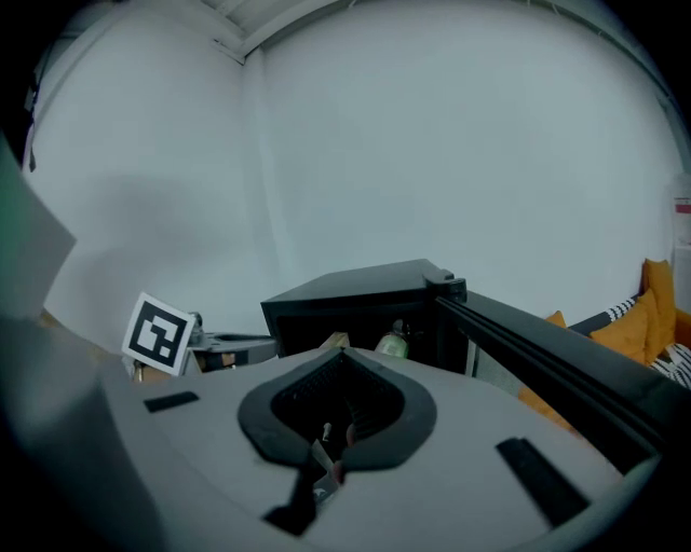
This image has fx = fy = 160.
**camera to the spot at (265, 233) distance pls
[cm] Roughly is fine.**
The distance from the camera to the spot at (265, 233) is 68 centimetres.

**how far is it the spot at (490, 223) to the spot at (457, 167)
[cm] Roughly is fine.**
Taking depth into account, the spot at (490, 223) and the spot at (457, 167) are 22 centimetres apart.

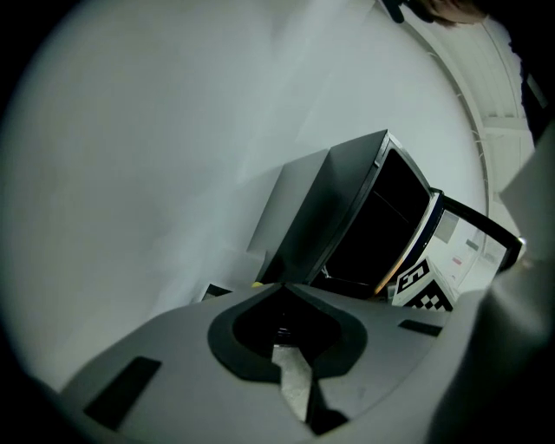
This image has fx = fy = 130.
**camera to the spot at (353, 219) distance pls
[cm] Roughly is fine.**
The distance from the camera to the spot at (353, 219) is 32 centimetres.

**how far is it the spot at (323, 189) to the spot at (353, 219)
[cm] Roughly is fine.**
Taking depth into account, the spot at (323, 189) and the spot at (353, 219) are 21 centimetres apart.

